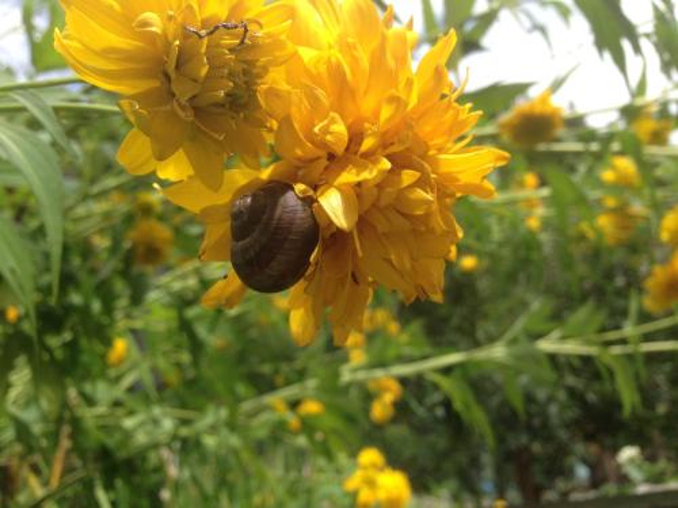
viewer distance to the snail shell: 0.332 meters.
the snail shell aperture needed: 0.023 meters.
